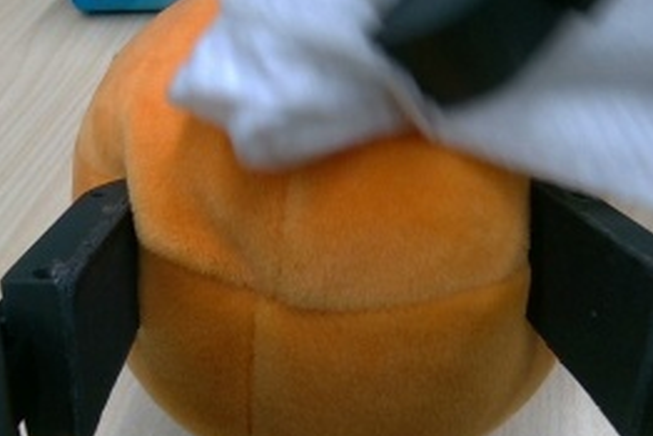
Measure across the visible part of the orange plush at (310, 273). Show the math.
True span ≈ 8.9 cm
Endpoints: (83, 124), (516, 409)
Apparent span = √((516 − 83)² + (409 − 124)²) = 518 px
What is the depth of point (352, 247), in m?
0.073
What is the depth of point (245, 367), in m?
0.080
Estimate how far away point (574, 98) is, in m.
0.070
